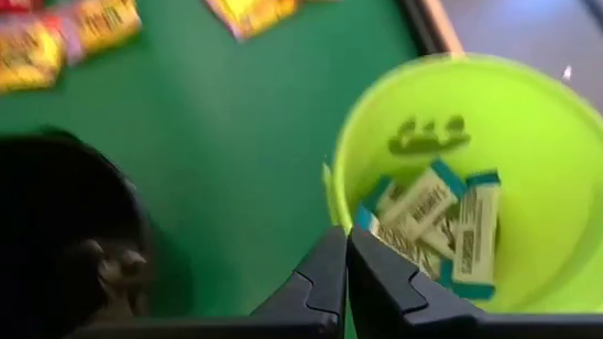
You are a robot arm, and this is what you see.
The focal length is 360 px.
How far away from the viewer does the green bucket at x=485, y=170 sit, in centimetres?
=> approx. 25.3 cm
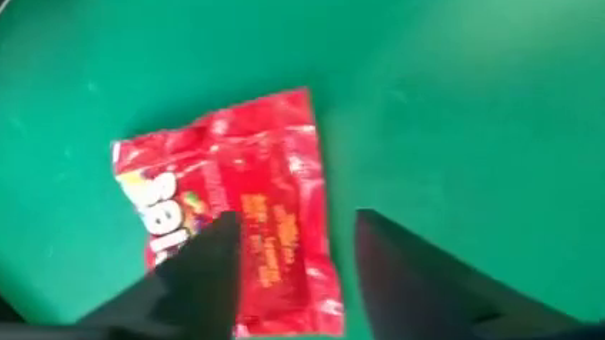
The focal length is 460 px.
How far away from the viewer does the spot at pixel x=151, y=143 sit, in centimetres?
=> approx. 13.9 cm
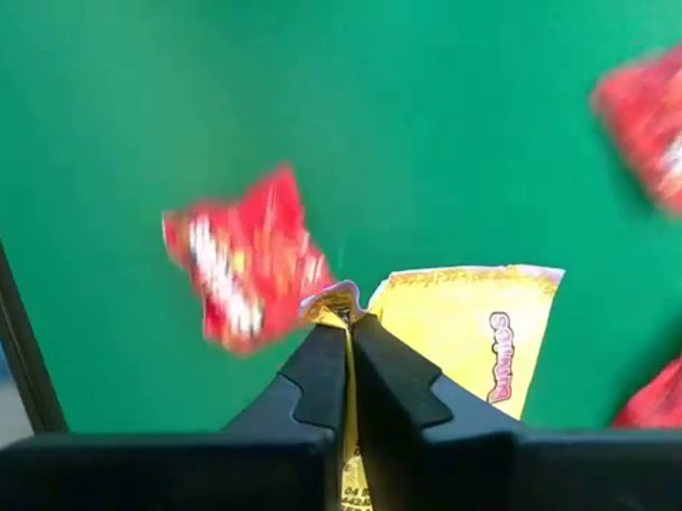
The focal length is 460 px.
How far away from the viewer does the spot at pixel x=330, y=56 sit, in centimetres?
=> approx. 23.1 cm
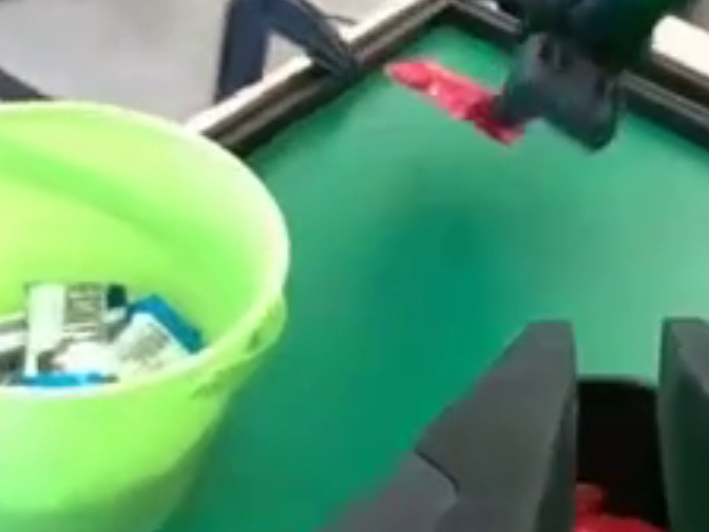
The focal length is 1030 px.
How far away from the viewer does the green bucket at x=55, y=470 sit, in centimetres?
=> approx. 34.4 cm
